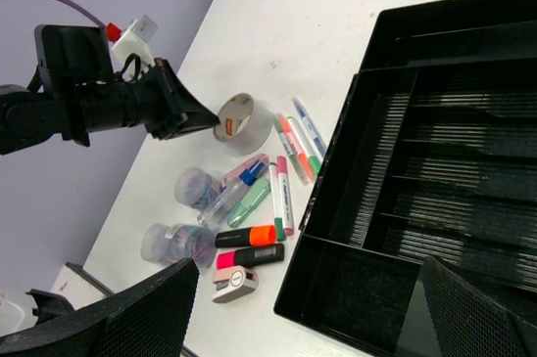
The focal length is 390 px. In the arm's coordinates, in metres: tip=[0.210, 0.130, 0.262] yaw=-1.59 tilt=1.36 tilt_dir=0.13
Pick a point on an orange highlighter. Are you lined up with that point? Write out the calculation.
Orange highlighter: pixel (302, 157)
Going straight down, the gripper lands at: (473, 328)
Error right in the picture ≈ -0.185 m
Error up in the picture ≈ 0.239 m
Picture right, in the arm's axes = (cos(yaw), sin(yaw)) = (cos(-1.59), sin(-1.59)) = (-0.019, -1.000)
Picture up, in the arm's axes = (-sin(yaw), cos(yaw)) = (1.000, -0.019)
Move = error right × picture right + error up × picture up = -0.185 × (-0.019, -1.000) + 0.239 × (1.000, -0.019) = (0.243, 0.180) m
New position = tip + move = (0.210, 0.130) + (0.243, 0.180) = (0.453, 0.310) m
Length of the move = √(0.243² + 0.180²) = 0.302 m
Lined up (within 0.02 m)? 0.302 ≥ 0.02, so no
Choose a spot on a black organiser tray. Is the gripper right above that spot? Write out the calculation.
Black organiser tray: pixel (472, 156)
Going straight down, the gripper lands at: (473, 328)
Error right in the picture ≈ 0.029 m
Error up in the picture ≈ 0.168 m
Picture right, in the arm's axes = (cos(yaw), sin(yaw)) = (cos(-1.59), sin(-1.59)) = (-0.019, -1.000)
Picture up, in the arm's axes = (-sin(yaw), cos(yaw)) = (1.000, -0.019)
Move = error right × picture right + error up × picture up = 0.029 × (-0.019, -1.000) + 0.168 × (1.000, -0.019) = (0.167, -0.032) m
New position = tip + move = (0.210, 0.130) + (0.167, -0.032) = (0.377, 0.098) m
Length of the move = √(0.167² + (-0.032)²) = 0.170 m
Lined up (within 0.02 m)? 0.170 ≥ 0.02, so no
